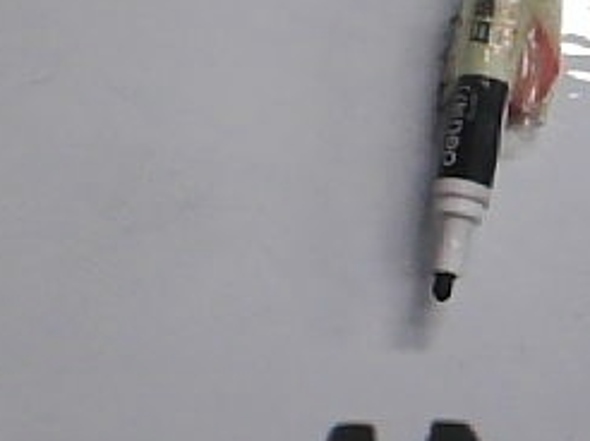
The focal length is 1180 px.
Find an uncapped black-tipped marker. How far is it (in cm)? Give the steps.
Position in the image: (490, 53)
Endpoints: (455, 43), (520, 61)
Span in the image = sqrt((520 - 455)**2 + (61 - 43)**2) = 67 px
Physical span ~ 1.7 cm
Distance = focal length * physical span / span in the image = 1180 * 1.7 / 67 = 29.9 cm
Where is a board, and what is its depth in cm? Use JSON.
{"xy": [1, 5], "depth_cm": 32.4}
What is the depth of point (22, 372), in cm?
29.1
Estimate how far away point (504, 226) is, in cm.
31.1
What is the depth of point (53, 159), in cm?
30.9
